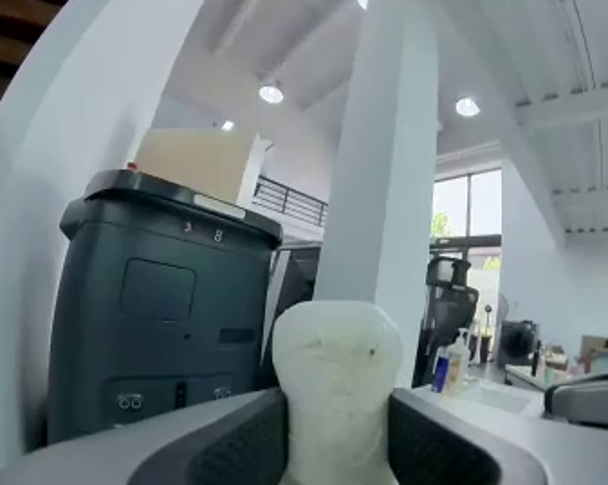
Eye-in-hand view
What's the depth of pixel (249, 260) in this frame? Give it in cm. Number only.
72
What's the depth of pixel (242, 35) in this frame? Give it in cm. Number only.
439
Please determine how far apart pixel (293, 422) and pixel (518, 278) are. Give it in cm. Number only.
564
Depth reading at the whitish waisted soap bar @ (332, 384)? Give it in cm. Number only.
9
Could you estimate how far pixel (199, 121) is from the camera? Give it in cm. Number only.
523
Depth of pixel (293, 422) from the viewer? Give it in cm. Number only.
9
Does pixel (217, 267) fall at a range of less than 37 cm from the camera?
no
How far do you reckon pixel (242, 35) is from the whitish waisted soap bar @ (332, 384)? Give it in cm. Number only.
591
